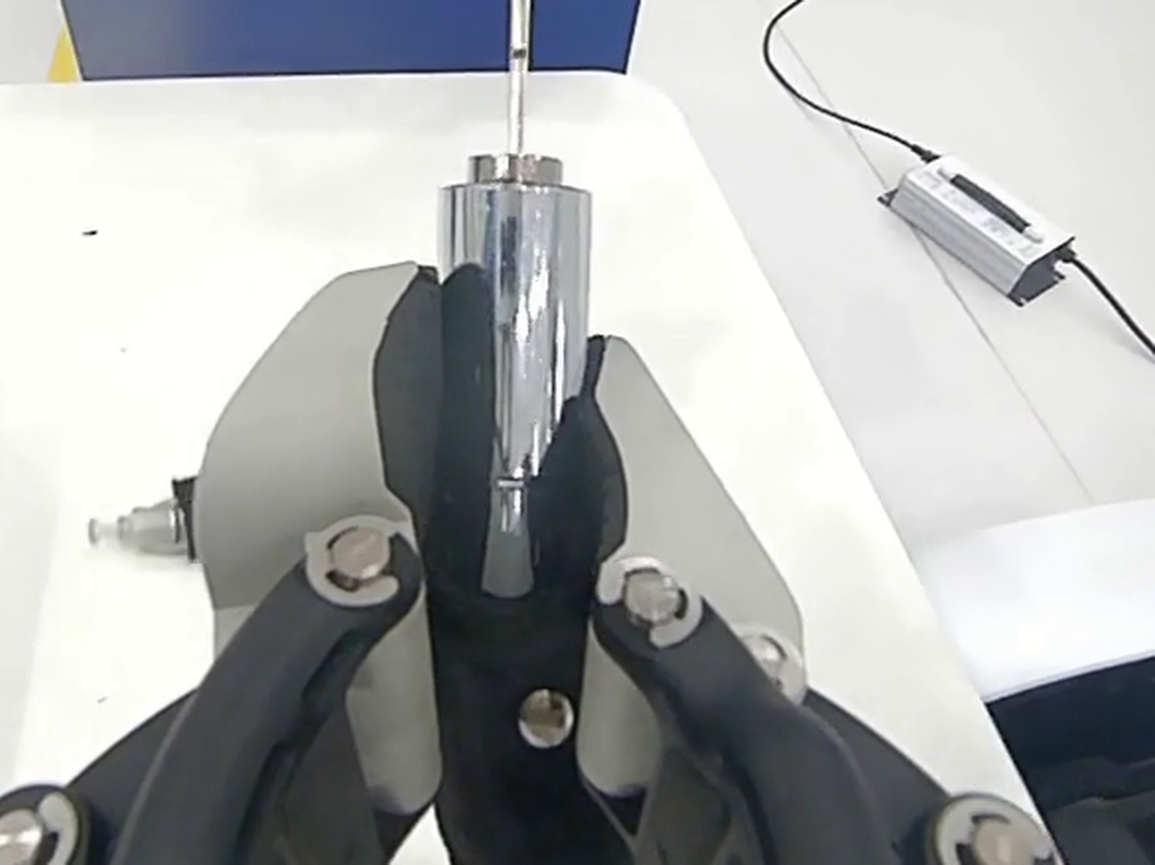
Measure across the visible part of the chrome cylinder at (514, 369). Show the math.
Physical size ≈ 5.2 cm
Endpoints: (514, 154), (514, 594)
Apparent size = 594 − 154 = 440 px
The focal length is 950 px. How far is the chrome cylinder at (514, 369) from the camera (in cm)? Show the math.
Depth = focal length × physical size ÷ apparent size = 950 × 5.2 ÷ 440 = 11.2 cm
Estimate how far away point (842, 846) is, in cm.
6.8
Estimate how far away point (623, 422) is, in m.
0.108
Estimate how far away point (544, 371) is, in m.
0.112
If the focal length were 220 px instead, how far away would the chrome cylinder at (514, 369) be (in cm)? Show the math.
Depth = focal length × physical size ÷ apparent size = 220 × 5.2 ÷ 440 = 2.6 cm
